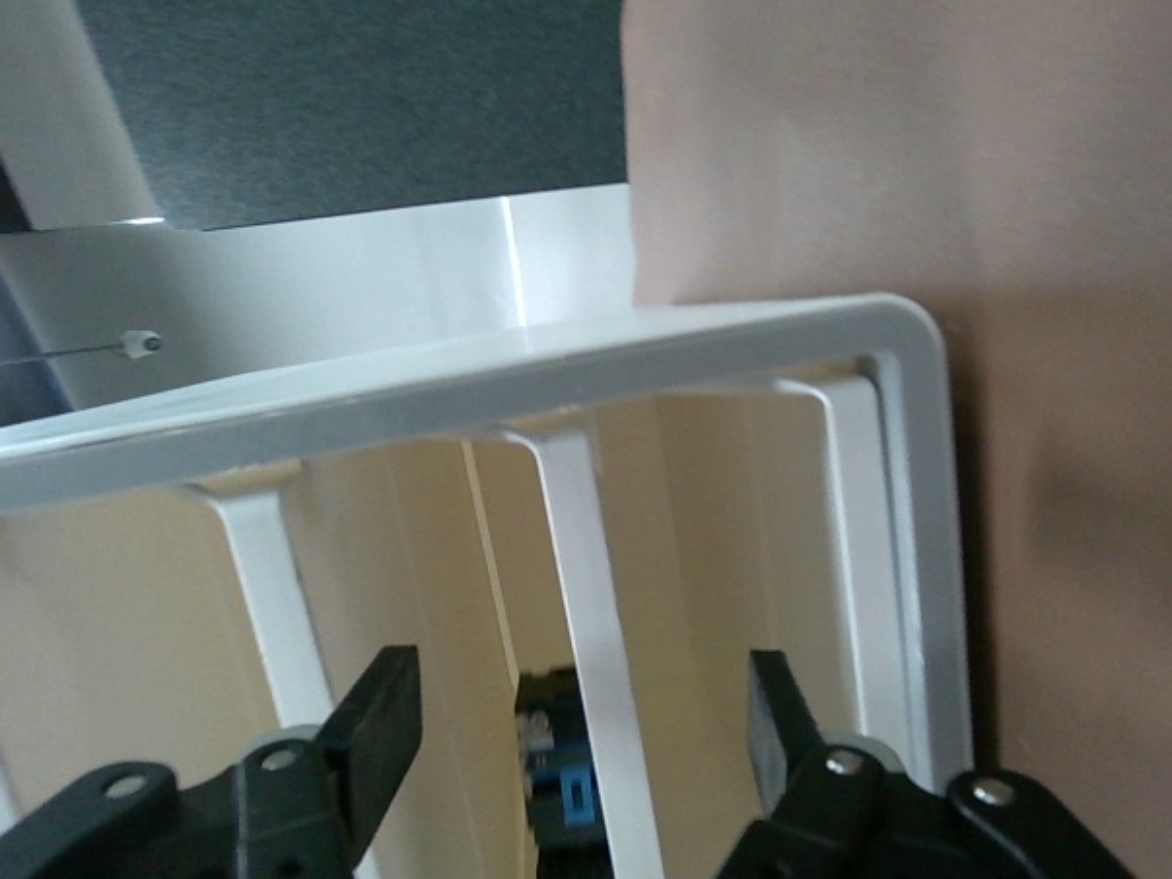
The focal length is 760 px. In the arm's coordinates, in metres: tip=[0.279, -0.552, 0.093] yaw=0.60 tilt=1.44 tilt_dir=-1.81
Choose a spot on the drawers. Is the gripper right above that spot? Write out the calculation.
Drawers: at (700, 566)
Where the gripper would land: (999, 621)
Offset right in the image ~ -0.035 m
Offset up in the image ~ -0.010 m (measured parallel to the ground, though from here the point appears above the landing spot)
Image right, in the arm's axes = (cos(yaw), sin(yaw)) = (cos(0.60), sin(0.60)) = (0.825, 0.565)
Image up, in the arm's axes = (-sin(yaw), cos(yaw)) = (-0.565, 0.825)
Move = offset right * image right + offset up * image up = -0.035 * (0.825, 0.565) + (-0.010) * (-0.565, 0.825) = (-0.023, -0.028) m
Target = tip + move = (0.279, -0.552) + (-0.023, -0.028) = (0.256, -0.580) m
Length of the move = sqrt((-0.023)**2 + (-0.028)**2) = 0.036 m
Lined up (within 0.02 m)? 0.036 >= 0.02, so no
